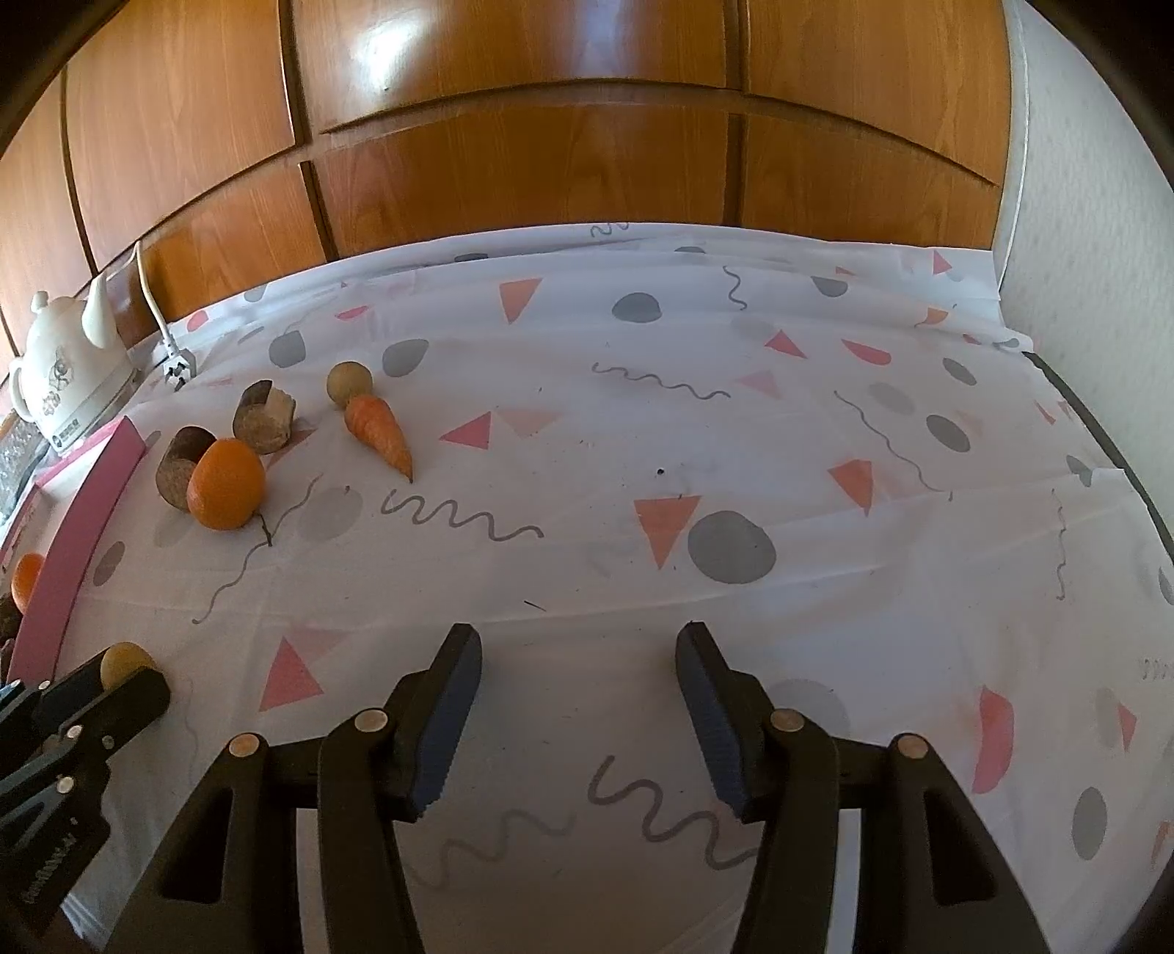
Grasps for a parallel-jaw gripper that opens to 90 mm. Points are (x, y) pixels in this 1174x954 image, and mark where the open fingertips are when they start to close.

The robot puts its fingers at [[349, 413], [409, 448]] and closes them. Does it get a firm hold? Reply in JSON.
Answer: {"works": false, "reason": "slips"}

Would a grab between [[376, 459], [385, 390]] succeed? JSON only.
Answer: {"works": false, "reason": "slips"}

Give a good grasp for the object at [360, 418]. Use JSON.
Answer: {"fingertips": [[351, 456], [401, 407]]}

